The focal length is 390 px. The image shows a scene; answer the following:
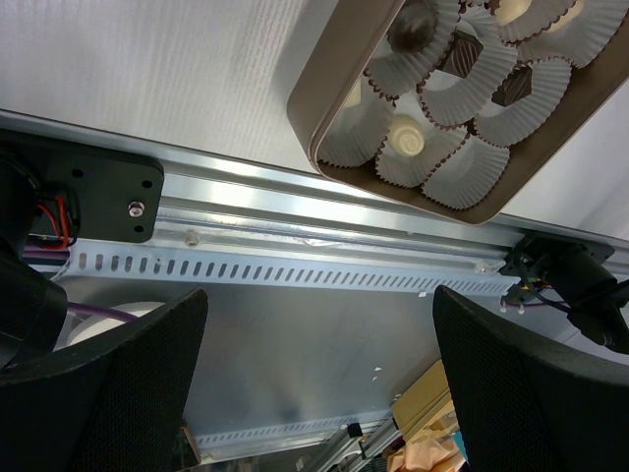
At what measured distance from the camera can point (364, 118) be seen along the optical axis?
0.900ft

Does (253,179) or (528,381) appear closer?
(528,381)

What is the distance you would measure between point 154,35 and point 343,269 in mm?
265

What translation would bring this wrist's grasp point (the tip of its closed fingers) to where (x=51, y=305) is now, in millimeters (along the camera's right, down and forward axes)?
(-116, 10, 17)

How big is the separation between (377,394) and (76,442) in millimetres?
676

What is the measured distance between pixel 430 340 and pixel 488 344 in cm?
52.8

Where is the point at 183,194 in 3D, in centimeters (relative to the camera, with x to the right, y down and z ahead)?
(-10.1, -3.3, 28.3)

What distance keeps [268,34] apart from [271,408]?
52.5 centimetres

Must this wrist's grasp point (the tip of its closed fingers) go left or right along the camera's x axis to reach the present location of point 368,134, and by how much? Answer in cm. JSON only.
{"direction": "right", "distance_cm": 3.6}

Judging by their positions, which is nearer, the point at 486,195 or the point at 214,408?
the point at 486,195

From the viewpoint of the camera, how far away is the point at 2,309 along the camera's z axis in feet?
0.482

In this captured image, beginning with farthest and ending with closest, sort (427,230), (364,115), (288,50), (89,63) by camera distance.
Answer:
1. (427,230)
2. (364,115)
3. (288,50)
4. (89,63)

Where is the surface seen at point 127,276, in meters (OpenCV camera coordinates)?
(-0.161, 0.032, 0.319)

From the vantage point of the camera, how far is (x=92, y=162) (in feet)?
0.779

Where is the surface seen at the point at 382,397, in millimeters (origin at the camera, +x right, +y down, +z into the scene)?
(115, 292, 704)

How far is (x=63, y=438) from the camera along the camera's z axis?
6.7 centimetres

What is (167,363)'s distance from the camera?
11.0 centimetres

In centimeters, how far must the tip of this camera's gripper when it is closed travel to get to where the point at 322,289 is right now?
26.6

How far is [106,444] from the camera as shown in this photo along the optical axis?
8.0 cm

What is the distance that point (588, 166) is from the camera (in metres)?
0.410

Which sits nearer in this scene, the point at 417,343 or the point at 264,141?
the point at 264,141

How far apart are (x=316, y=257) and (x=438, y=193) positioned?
12.7 centimetres

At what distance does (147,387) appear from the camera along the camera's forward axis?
0.322 ft

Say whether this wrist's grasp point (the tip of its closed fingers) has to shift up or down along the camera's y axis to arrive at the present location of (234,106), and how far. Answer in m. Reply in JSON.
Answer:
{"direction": "up", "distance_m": 0.105}

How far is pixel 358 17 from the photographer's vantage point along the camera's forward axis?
8.03 inches

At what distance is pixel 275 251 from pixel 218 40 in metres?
0.182

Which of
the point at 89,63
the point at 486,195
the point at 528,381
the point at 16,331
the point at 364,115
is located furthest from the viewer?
the point at 486,195
